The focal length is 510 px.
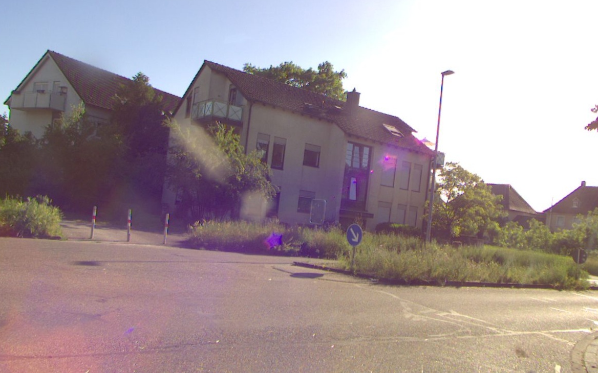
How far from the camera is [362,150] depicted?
33.3 metres

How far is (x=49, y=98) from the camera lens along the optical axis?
37.4 meters

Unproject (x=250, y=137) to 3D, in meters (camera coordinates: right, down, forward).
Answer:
(-2.72, -2.69, 28.91)

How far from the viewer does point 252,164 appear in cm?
2489

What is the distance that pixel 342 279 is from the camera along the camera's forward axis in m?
12.3

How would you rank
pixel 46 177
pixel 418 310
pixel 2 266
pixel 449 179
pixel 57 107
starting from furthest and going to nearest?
pixel 57 107, pixel 449 179, pixel 46 177, pixel 418 310, pixel 2 266

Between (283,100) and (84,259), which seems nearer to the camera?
(84,259)

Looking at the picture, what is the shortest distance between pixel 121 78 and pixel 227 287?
40107 mm

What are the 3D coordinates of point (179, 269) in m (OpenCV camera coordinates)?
(-2.48, 1.67, 10.59)

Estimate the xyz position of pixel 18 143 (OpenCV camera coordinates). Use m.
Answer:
(-16.20, -2.35, 29.91)

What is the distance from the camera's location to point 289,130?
30348mm

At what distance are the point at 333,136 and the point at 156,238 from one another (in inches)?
649

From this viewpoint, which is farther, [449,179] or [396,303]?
[449,179]

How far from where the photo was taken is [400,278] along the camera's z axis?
13.0m

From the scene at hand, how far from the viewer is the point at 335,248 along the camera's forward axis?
19624 millimetres

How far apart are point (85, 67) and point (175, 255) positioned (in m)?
33.2

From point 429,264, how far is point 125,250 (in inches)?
330

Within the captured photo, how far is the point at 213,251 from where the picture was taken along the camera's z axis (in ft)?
54.7

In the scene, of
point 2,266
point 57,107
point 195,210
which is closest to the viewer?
point 2,266

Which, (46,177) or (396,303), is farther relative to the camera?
(46,177)

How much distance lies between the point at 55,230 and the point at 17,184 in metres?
14.8

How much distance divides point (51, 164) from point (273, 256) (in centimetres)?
1354

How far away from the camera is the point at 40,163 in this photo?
2922 centimetres
